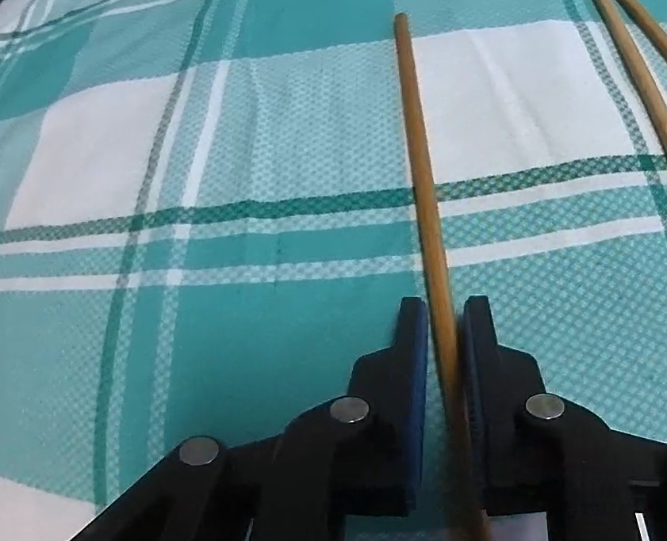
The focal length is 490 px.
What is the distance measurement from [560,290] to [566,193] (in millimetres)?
32

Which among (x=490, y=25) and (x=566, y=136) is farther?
(x=490, y=25)

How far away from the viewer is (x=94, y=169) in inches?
7.16

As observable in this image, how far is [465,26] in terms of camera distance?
0.174 m

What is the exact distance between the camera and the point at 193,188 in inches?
6.50

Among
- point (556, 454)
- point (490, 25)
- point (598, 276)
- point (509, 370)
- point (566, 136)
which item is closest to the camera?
point (556, 454)

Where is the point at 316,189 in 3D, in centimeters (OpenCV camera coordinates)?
(-0.6, -2.5, 15.4)

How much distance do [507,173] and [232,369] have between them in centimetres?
10.0

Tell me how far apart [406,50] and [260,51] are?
0.207ft

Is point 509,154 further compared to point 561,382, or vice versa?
point 509,154

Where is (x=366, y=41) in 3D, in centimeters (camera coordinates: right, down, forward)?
(1.1, -9.1, 18.2)

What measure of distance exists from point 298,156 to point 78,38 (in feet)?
0.618

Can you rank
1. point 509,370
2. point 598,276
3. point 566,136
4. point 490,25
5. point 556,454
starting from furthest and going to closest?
point 490,25 → point 566,136 → point 598,276 → point 509,370 → point 556,454

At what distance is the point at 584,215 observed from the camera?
128 millimetres

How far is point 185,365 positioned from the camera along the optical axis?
0.137 m

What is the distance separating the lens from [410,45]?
175 millimetres

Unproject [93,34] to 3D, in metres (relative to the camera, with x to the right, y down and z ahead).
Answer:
(-0.147, -0.126, 0.236)

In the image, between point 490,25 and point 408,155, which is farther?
point 490,25

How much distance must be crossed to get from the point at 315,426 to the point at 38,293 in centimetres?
13.4

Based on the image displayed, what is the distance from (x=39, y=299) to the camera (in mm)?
160

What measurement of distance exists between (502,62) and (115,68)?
18.3 centimetres

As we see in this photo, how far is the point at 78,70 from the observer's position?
0.726 feet

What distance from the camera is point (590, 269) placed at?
0.121 m
